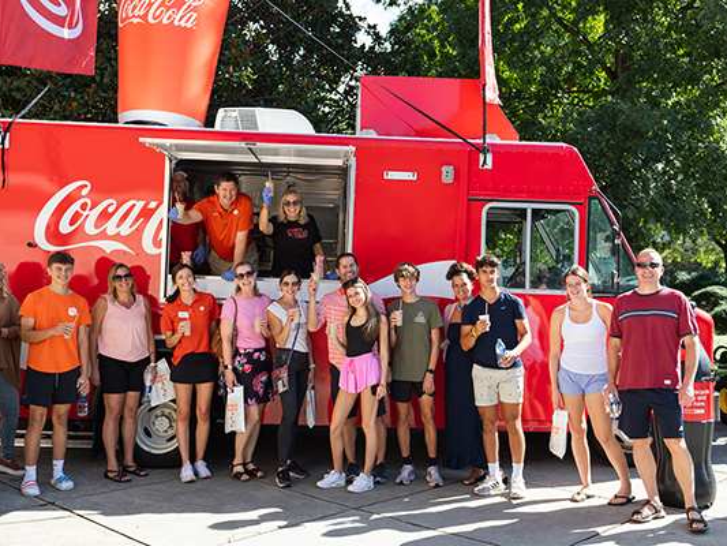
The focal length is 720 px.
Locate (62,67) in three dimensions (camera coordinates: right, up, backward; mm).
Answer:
(-2787, 1899, -6510)

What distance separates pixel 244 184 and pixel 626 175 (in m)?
5.84

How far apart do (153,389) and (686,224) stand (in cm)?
823

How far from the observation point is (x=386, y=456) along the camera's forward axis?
686cm

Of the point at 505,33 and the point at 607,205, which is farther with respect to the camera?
the point at 505,33

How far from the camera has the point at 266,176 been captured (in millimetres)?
7661

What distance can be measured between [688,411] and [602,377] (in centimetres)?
75

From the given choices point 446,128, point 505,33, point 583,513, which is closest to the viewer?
point 583,513

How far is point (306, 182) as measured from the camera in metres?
7.60

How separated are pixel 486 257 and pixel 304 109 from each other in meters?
6.71

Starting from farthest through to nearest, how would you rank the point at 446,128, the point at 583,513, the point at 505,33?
the point at 505,33
the point at 446,128
the point at 583,513

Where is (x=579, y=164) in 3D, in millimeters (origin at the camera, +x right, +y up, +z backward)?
(1880, 948, -6379)

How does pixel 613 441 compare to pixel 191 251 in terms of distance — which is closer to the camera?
pixel 613 441

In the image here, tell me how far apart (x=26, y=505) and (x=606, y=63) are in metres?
11.2

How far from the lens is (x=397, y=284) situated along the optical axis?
608 centimetres

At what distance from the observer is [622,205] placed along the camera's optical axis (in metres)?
10.4

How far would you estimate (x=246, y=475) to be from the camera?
5.85 metres

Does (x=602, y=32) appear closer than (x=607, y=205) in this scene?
No

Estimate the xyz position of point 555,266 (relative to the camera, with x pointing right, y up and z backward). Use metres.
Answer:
(1.67, 0.05, -6.33)

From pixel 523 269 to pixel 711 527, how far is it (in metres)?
2.40

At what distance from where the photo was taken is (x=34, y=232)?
5.94 metres

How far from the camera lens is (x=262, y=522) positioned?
4952 millimetres

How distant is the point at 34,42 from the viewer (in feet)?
20.7
